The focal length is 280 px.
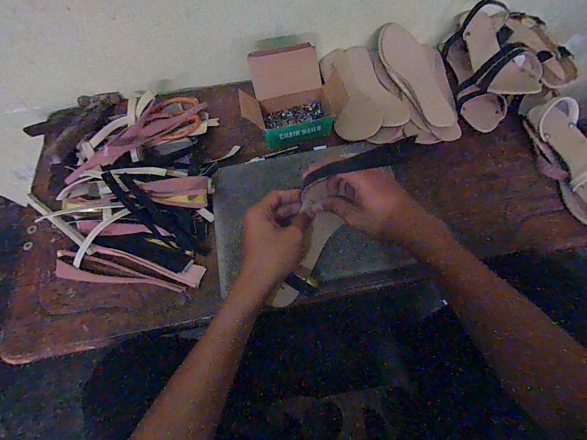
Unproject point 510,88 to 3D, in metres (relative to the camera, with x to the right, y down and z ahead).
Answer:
(0.367, -0.223, 0.467)

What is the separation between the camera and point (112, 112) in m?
0.509

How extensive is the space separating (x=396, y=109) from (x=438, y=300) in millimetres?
309

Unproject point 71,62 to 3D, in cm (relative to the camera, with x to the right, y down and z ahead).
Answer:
(-39.3, -27.9, 48.7)

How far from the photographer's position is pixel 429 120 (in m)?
0.451

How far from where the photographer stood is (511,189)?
44.8 cm

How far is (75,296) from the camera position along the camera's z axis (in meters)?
0.393

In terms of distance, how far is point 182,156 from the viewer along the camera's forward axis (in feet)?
1.501

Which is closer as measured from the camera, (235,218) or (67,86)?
(235,218)

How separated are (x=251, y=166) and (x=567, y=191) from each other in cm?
49.8

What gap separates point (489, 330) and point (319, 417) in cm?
21.8

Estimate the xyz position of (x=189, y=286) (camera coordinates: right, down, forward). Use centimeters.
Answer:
(-14.9, 9.5, 39.4)

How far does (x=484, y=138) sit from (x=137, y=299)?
0.617 meters

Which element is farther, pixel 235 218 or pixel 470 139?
pixel 470 139

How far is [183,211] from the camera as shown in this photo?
417mm

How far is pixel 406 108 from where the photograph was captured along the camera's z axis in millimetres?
461

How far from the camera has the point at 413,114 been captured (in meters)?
0.456

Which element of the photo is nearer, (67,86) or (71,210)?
(71,210)

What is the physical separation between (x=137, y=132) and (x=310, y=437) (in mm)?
493

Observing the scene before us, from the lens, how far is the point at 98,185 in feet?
1.420

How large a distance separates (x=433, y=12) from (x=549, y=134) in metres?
0.301
